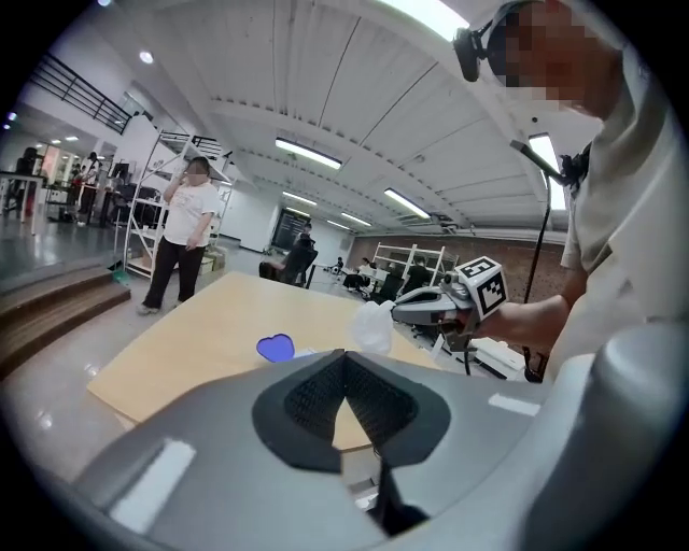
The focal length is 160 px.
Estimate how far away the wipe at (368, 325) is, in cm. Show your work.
True span ≈ 7.6 cm
Edge pixels: (350, 324), (393, 328)
Span in pixels = √((393 - 350)² + (328 - 324)²) = 43 px
Distance = focal length · true span / span in pixels = 160 · 7.6 / 43 = 28.3 cm
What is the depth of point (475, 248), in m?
3.22
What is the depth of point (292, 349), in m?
0.39
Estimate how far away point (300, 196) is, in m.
5.26
